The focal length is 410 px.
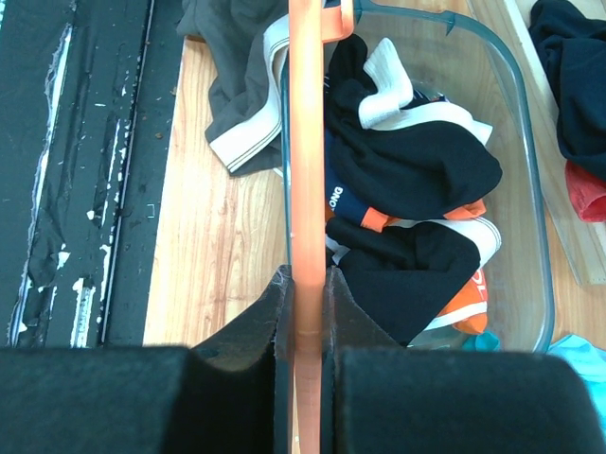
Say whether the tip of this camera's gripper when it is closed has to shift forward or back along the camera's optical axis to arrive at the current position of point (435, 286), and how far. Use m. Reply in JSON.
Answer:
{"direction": "forward", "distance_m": 0.166}

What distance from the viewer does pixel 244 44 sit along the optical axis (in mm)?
406

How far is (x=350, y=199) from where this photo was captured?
1.149 ft

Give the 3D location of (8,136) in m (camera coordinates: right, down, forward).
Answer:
(-0.256, -0.079, 0.370)

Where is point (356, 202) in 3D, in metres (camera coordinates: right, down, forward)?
(0.047, -0.021, 0.349)

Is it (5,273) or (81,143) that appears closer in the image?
(5,273)

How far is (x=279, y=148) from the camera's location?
16.01 inches

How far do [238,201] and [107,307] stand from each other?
0.150 meters

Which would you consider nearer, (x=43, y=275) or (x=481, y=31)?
(x=43, y=275)

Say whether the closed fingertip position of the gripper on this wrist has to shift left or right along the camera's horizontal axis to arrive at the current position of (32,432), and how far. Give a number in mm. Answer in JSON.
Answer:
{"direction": "left", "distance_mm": 24}

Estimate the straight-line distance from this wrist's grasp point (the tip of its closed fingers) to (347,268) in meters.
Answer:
0.190

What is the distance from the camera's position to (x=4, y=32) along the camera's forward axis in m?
0.382

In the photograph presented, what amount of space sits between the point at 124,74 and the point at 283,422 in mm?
414

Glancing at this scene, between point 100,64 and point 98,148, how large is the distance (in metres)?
0.083

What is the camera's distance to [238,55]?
40.3 cm

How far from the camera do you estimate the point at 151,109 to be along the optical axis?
41.0 cm

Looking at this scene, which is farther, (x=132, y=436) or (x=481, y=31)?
(x=481, y=31)

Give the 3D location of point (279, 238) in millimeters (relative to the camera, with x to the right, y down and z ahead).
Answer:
(-22, 12, 409)

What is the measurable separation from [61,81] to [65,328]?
223 millimetres

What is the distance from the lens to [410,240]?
356mm

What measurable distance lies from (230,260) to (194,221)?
0.164ft

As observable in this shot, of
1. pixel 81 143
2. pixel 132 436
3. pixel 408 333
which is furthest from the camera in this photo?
pixel 81 143

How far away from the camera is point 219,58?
40.0cm

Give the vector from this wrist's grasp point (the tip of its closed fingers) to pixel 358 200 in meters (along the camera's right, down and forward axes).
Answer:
(0.044, -0.042, 0.199)

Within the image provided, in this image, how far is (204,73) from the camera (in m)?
0.419

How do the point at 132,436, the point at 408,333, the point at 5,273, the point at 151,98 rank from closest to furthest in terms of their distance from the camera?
the point at 132,436
the point at 408,333
the point at 5,273
the point at 151,98

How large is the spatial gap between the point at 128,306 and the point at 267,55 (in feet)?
0.824
